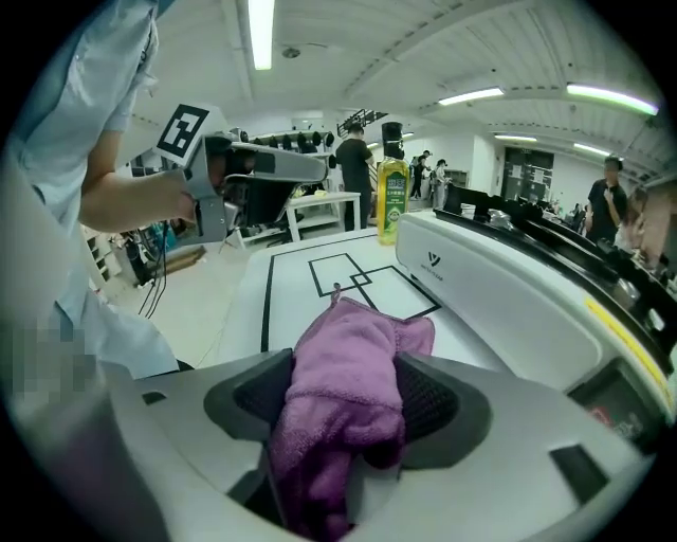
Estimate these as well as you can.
[INFO] pixel [365, 159]–pixel [415, 288] distance (meters): 1.97
[INFO] pixel [274, 344] z distance from camera (meters): 0.14
[INFO] pixel [200, 239] camera depth (meters): 0.15
[INFO] pixel [293, 134] to pixel [415, 288] depth separation (meters): 1.96
[INFO] distance from camera to pixel [365, 159] (meters): 1.61
